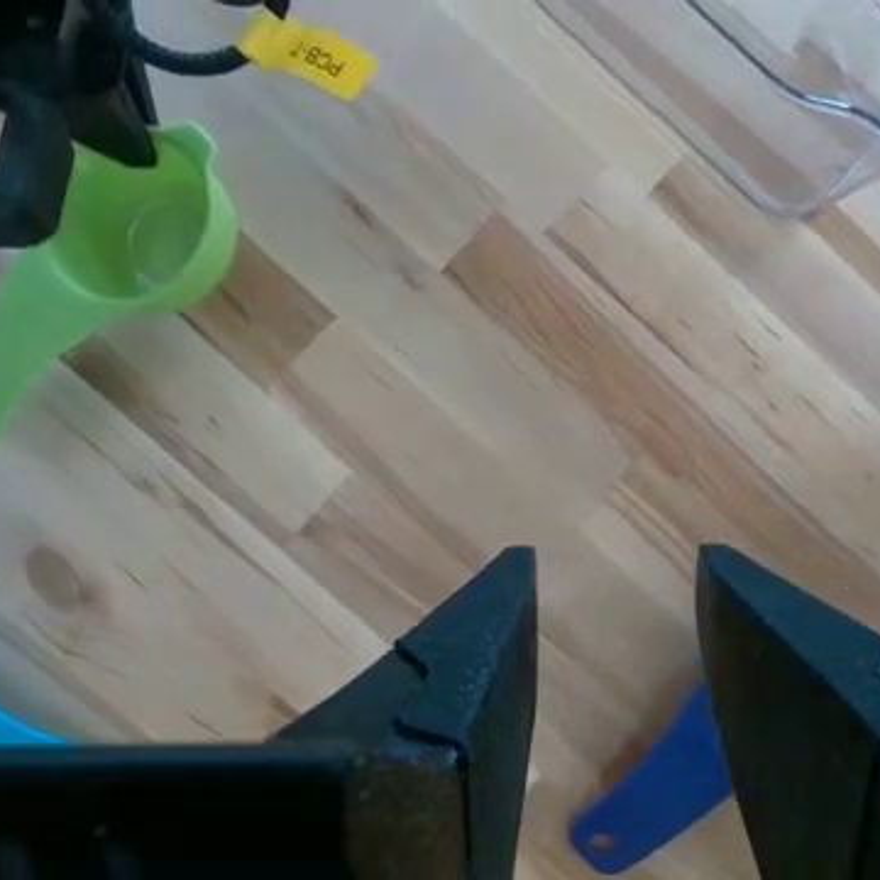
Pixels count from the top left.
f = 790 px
I can touch the green cup with my fingertips by moving 7.1 in left, 0.6 in up and 9.1 in forward.
